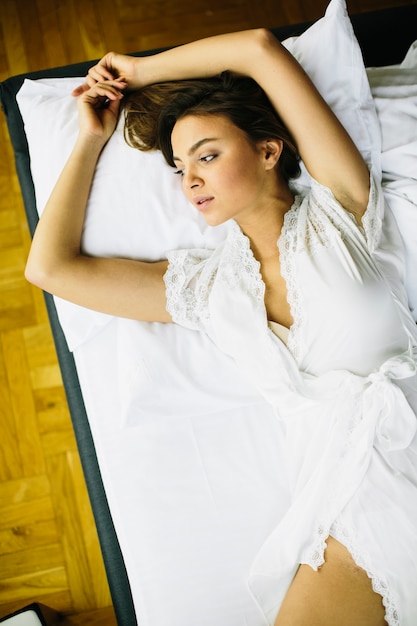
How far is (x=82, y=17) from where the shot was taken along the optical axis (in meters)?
2.30

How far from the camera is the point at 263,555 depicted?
1286mm

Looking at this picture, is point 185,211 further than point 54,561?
No

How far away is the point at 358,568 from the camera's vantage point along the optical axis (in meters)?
1.17

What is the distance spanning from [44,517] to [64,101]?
128 centimetres

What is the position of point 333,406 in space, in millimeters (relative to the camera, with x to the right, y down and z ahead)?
(289, 216, 1328)

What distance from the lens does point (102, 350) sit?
151 centimetres

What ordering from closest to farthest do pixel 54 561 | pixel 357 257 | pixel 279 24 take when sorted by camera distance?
pixel 357 257
pixel 54 561
pixel 279 24

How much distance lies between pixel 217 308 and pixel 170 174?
16.1 inches

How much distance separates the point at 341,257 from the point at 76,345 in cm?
72

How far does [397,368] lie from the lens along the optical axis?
50.5 inches

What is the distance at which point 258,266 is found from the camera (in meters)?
1.38

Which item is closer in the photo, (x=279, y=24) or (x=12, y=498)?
(x=12, y=498)

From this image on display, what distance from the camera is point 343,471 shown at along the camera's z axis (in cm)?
127

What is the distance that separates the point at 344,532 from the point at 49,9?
2.21m

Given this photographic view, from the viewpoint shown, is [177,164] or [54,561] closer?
[177,164]

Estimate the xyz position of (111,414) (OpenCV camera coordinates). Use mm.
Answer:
(-247, 259, 1463)

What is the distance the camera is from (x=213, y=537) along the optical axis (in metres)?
1.36

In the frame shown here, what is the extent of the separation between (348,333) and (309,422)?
238mm

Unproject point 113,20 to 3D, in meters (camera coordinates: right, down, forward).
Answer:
(-0.38, -1.18, 2.31)

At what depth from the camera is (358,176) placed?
4.50 feet

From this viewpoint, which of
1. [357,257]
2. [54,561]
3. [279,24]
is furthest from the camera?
[279,24]

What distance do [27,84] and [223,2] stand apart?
1.09 metres
